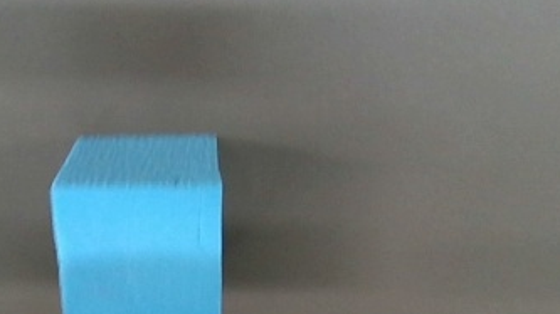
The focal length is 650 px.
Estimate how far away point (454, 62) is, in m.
0.270
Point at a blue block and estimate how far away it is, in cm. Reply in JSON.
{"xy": [137, 198], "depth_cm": 21.8}
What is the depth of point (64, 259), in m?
0.225
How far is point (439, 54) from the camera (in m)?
0.269
